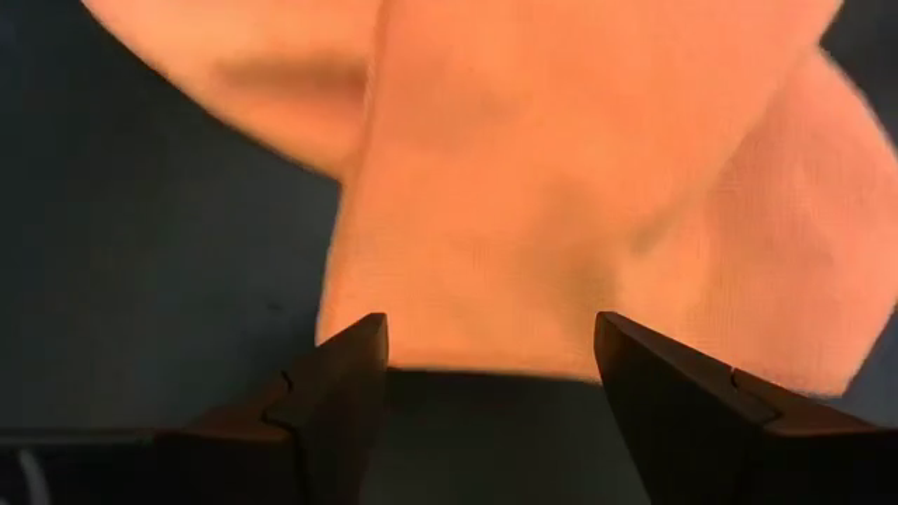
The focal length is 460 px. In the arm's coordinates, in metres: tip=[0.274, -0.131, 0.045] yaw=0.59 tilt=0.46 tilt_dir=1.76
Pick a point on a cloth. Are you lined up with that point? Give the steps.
Cloth: pixel (563, 211)
Going straight down, the gripper lands at: (455, 321)
Error right in the picture ≈ 0.038 m
Error up in the picture ≈ 0.038 m
Picture right, in the arm's axes = (cos(yaw), sin(yaw)) = (cos(0.59), sin(0.59)) = (0.831, 0.556)
Picture up, in the arm's axes = (-sin(yaw), cos(yaw)) = (-0.556, 0.831)
Move = error right · picture right + error up · picture up = 0.038 · (0.831, 0.556) + 0.038 · (-0.556, 0.831) = (0.010, 0.053) m
Target = tip + move = (0.274, -0.131) + (0.010, 0.053) = (0.284, -0.078) m
Length of the move = √(0.010² + 0.053²) = 0.054 m
Lined up (within 0.02 m)? 0.054 ≥ 0.02, so no
